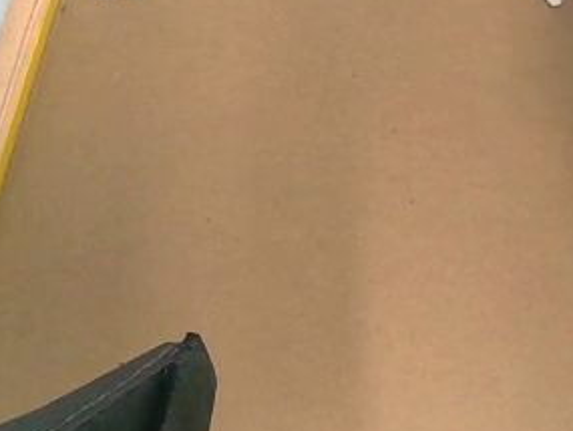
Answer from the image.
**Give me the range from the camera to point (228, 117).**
40.3 cm.

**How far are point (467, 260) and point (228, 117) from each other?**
12.5 cm.

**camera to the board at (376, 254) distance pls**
38.9 cm.

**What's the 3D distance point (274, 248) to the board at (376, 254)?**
4.5 cm.

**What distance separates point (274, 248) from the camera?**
39.1 cm.

